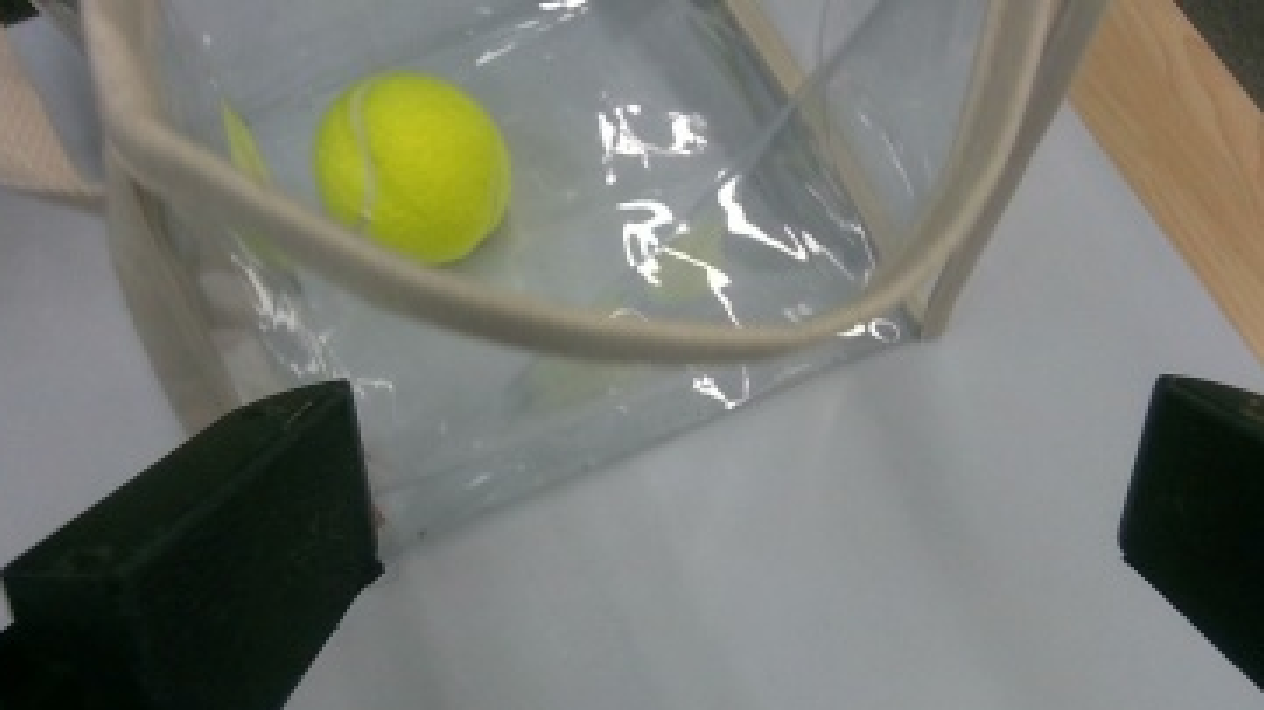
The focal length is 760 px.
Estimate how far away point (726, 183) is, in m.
0.316
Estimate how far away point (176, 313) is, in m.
0.139
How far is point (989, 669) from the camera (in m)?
0.272
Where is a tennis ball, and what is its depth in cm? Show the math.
Location: (411, 166)
Edges: (376, 241), (453, 88)
Span in pixels = √((453 − 376)² + (241 − 88)²) = 171 px
Real span ≈ 6.0 cm
Distance from the camera = focal length × real span ÷ span in pixels = 760 × 6.0 ÷ 171 = 26.7 cm
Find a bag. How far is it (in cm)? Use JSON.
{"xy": [772, 148], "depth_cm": 32.0}
